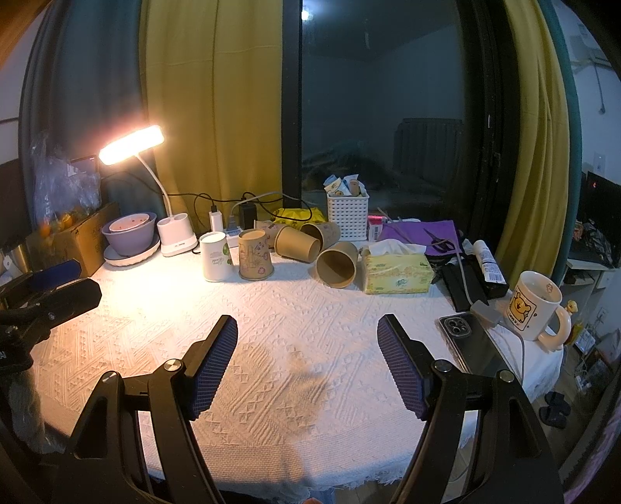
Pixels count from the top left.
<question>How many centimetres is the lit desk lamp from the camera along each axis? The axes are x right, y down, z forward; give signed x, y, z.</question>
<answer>[-34.7, -21.7, 34.3]</answer>
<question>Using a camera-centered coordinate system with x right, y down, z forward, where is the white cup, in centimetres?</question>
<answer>[-17.5, 0.6, 43.0]</answer>
